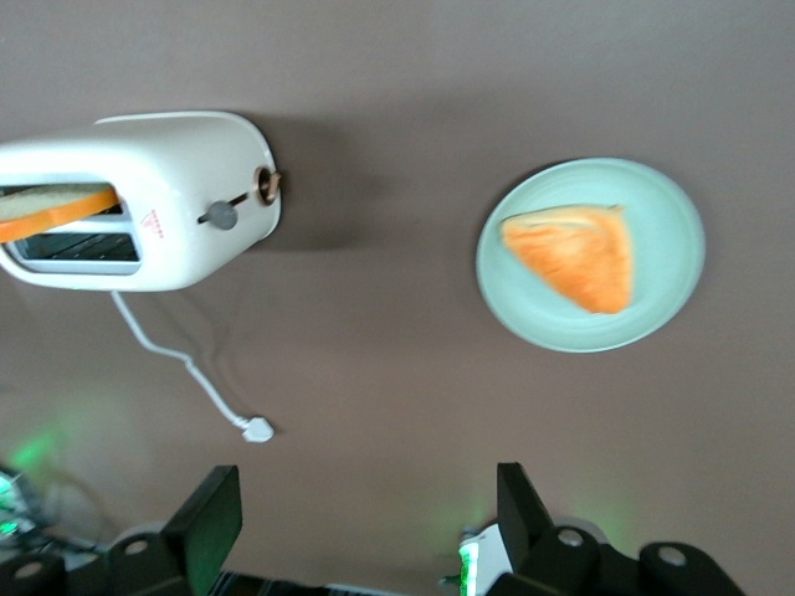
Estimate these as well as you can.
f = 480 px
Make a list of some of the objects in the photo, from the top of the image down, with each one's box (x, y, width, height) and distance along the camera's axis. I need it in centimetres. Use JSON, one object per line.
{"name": "white toaster", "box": [0, 112, 281, 180], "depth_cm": 38.1}
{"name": "light green plate", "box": [476, 158, 228, 195], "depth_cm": 43.5}
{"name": "bread slice", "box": [0, 184, 118, 58], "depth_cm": 34.4}
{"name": "bread slice", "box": [501, 205, 133, 109], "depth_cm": 42.7}

